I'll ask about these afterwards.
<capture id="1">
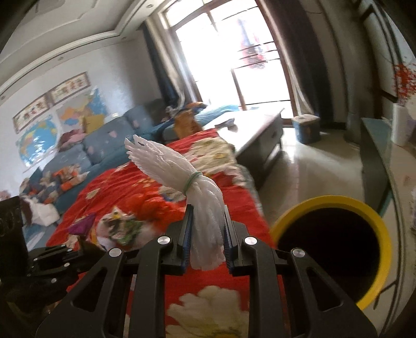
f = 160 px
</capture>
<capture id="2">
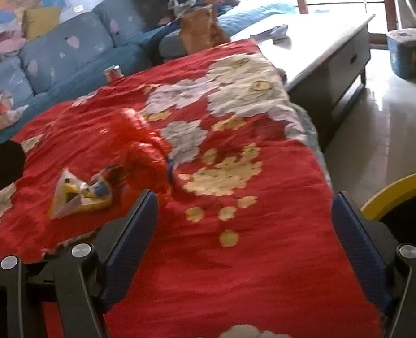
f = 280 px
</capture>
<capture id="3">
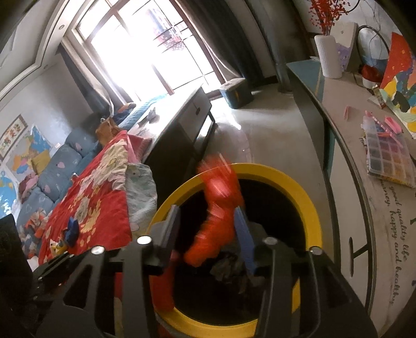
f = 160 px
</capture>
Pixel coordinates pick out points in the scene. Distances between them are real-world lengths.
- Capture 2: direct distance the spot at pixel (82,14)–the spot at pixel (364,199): 9.7 ft.
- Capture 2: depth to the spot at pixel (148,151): 0.9 ft.
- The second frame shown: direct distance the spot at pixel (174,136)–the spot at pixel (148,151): 0.4 ft.
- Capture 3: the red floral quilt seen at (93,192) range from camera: 1.1 ft.
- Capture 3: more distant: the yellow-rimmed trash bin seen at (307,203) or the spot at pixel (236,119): The spot at pixel (236,119).
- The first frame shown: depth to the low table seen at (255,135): 3.1 ft.
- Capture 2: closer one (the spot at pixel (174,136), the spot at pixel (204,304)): The spot at pixel (204,304).
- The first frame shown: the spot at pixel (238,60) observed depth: 6.3 ft.
